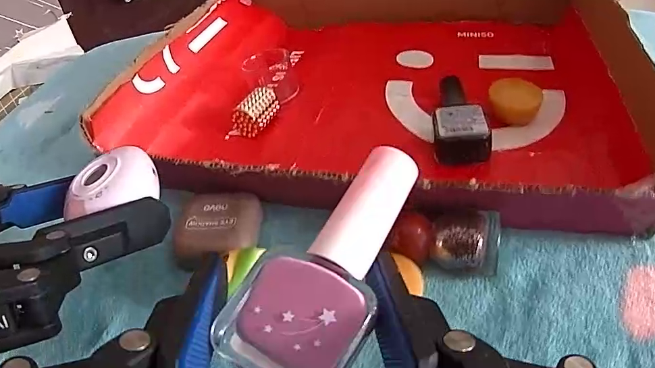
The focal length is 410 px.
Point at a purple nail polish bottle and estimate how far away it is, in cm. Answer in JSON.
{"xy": [298, 318], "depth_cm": 9.3}
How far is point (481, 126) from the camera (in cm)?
21.9
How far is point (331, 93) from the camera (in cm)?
32.2
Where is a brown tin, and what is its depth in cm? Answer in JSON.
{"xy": [218, 227], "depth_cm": 21.9}
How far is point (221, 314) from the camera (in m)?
0.096
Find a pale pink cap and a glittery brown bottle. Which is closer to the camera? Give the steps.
Pale pink cap: at (372, 206), depth ≈ 11.5 cm
Glittery brown bottle: at (463, 240), depth ≈ 17.0 cm
Depths: 11.5 < 17.0
Closer to the camera: pale pink cap
